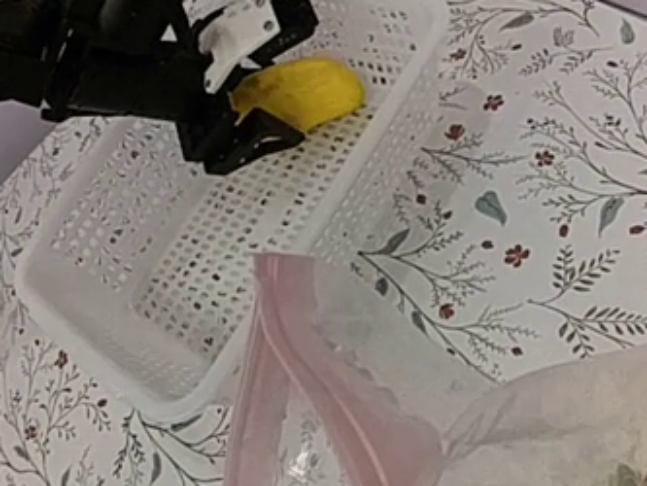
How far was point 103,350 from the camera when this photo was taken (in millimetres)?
435

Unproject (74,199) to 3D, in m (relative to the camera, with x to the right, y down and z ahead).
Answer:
(-0.212, -0.035, 0.537)

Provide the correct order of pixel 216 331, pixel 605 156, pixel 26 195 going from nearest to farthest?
1. pixel 605 156
2. pixel 216 331
3. pixel 26 195

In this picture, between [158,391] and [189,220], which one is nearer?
[158,391]

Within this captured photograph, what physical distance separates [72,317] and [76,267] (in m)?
0.080

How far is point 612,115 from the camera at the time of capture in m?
0.452

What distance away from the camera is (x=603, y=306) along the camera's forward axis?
0.389 m

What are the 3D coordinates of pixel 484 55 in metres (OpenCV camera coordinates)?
(0.137, -0.161, 0.540)

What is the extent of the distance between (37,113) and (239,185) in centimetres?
43.4

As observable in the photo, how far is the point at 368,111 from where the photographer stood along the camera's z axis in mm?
560

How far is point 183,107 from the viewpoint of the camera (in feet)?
1.583

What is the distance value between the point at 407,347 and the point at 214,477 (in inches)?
6.68

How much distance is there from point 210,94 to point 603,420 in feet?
1.157

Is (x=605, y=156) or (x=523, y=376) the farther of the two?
(x=605, y=156)

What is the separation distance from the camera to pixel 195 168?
2.022 feet

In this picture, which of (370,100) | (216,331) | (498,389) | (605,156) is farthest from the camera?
(370,100)

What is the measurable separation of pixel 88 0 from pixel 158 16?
4.8cm

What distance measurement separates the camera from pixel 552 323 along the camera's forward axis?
40.0cm

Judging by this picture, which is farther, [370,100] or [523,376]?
[370,100]

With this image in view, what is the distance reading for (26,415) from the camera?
583mm

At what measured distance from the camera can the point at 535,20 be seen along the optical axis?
53.3cm

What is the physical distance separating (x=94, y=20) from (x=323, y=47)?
0.229 meters

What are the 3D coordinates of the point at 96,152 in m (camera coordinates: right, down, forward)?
(-0.196, -0.076, 0.545)
